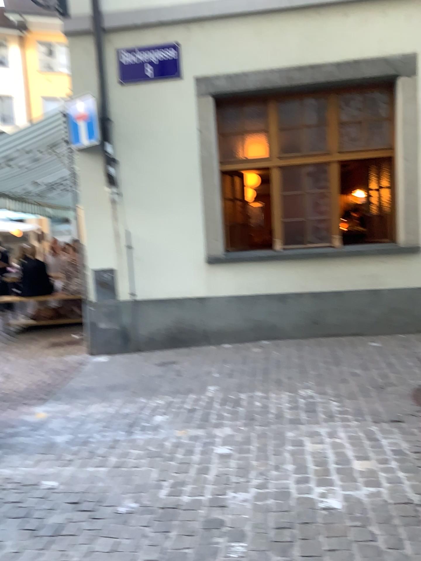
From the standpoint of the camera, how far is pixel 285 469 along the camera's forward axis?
2.64 metres

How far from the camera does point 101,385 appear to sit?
459 cm

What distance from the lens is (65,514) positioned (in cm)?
238

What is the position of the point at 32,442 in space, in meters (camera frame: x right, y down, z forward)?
(-1.29, 1.23, 3.42)

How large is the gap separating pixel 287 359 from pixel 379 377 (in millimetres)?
1030

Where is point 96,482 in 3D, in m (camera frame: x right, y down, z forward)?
(-0.66, 1.21, 2.71)

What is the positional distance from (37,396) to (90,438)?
4.38ft

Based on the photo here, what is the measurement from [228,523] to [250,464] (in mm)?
566

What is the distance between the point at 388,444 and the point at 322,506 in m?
0.79

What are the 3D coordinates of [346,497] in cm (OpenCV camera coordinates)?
(68, 111, 231)

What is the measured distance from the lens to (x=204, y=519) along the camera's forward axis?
2246 mm

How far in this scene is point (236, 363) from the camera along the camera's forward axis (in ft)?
15.9

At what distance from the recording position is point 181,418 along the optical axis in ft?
11.7

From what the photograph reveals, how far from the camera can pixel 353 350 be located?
192 inches

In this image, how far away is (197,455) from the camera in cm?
292

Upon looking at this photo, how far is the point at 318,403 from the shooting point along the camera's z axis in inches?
141
